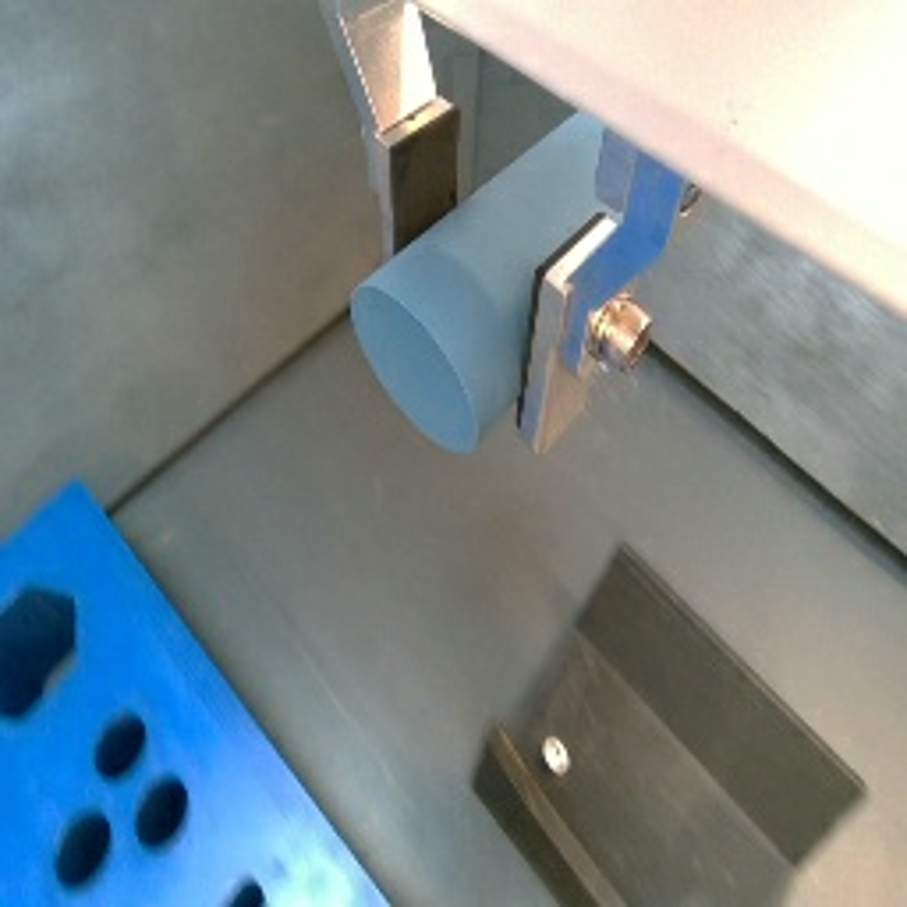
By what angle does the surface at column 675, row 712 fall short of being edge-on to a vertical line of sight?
about 41 deg
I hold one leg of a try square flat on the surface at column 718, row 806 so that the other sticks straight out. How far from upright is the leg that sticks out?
about 1 deg
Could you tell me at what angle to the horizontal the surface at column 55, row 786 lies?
about 0 deg
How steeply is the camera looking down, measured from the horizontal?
about 56 deg
